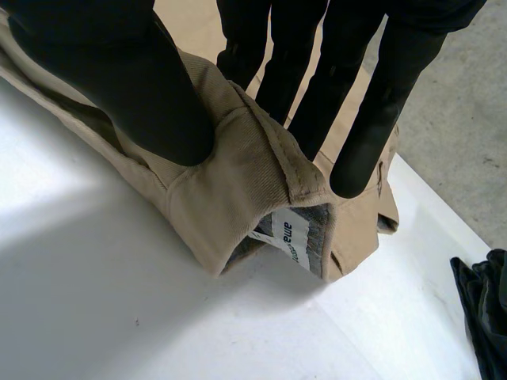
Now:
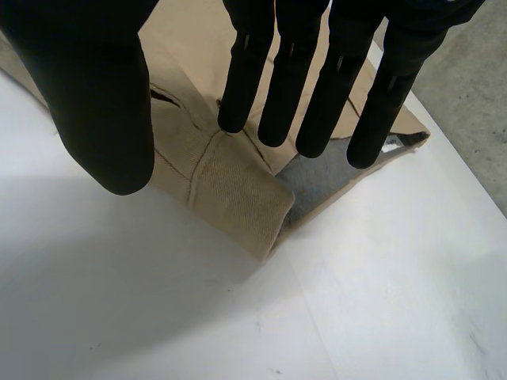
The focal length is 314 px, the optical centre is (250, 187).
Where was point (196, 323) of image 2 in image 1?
out of view
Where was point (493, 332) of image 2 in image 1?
[442, 280]
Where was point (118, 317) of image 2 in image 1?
out of view
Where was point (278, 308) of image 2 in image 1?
[344, 364]
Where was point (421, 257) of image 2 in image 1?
[389, 247]
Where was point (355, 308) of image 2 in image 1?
[378, 326]
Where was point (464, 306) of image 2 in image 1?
[423, 271]
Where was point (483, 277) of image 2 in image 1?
[422, 236]
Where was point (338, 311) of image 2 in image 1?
[372, 337]
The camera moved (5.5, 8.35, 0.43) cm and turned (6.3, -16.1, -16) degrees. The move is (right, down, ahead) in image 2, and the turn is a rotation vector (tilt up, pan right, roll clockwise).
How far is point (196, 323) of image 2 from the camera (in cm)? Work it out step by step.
In image 1: out of view, so can't triangulate
Depth by eye ≈ 12.1 cm
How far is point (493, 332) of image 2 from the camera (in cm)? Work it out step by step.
In image 1: (442, 280)
Lens distortion: small
Corrected for the turn = (442, 280) rotated by (-6.3, 16.1, 16) degrees = (555, 429)
Parallax in y = 429 − 332 = 97 px
Pixels from centre = 429 − 187 = 242 px
Depth = (focal length × move down − pixels from centre × move ahead) ÷ parallax = (314 × 8.35 − 242 × 0.43) ÷ 97 = (2621.9 − 104.06) ÷ 97 = 2517.84 ÷ 97 = 26.0 cm
